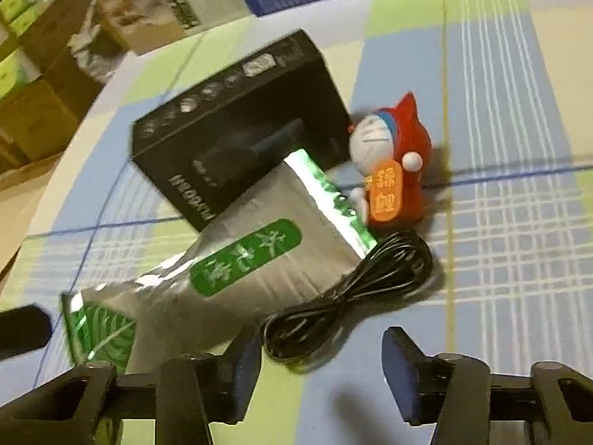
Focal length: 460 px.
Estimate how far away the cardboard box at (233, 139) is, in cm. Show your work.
True span ≈ 12.3 cm
Edge pixels: (151, 181), (336, 88)
Span in the image = √((336 - 151)² + (181 - 88)²) = 207 px
Distance from the camera = focal length × true span / span in the image = 460 × 12.3 / 207 = 27.3 cm
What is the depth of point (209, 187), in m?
0.280
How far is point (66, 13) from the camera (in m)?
1.035
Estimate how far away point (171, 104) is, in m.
0.270
